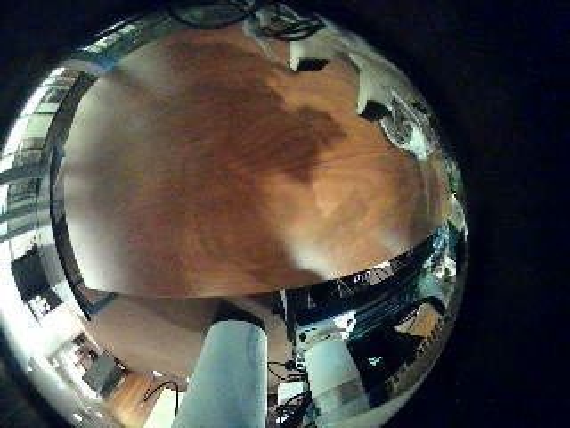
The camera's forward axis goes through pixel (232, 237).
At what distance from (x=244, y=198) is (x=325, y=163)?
3.42 inches

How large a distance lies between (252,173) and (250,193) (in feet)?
0.060

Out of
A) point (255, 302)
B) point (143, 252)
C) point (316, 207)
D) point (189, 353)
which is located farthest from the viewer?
point (189, 353)

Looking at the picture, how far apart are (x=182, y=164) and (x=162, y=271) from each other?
0.126 meters

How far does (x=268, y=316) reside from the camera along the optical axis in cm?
101.7

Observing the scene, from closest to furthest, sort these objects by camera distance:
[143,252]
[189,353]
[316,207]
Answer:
[316,207], [143,252], [189,353]

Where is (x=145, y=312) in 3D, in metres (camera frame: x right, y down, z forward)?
(-0.991, 0.867, 1.226)

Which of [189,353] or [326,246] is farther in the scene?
[189,353]

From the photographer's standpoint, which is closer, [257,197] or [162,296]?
[257,197]

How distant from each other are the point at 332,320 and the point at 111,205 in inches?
16.20

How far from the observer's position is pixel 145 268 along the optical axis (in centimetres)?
15.6

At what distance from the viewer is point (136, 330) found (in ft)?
4.242

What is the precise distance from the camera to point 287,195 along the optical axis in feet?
0.373

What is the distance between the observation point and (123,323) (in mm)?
1247

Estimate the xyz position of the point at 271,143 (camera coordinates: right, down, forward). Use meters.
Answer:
(0.037, -0.086, 0.104)

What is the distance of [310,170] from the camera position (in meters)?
0.105

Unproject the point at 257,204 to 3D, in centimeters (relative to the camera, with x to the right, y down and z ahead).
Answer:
(2.3, -3.1, 11.9)

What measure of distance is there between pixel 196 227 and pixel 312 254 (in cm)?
12.1

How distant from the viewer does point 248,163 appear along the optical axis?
4.39 inches

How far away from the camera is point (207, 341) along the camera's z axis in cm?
84.7

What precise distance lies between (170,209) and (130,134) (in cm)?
12.3

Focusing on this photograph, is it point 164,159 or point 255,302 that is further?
point 255,302

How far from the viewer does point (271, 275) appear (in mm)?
134
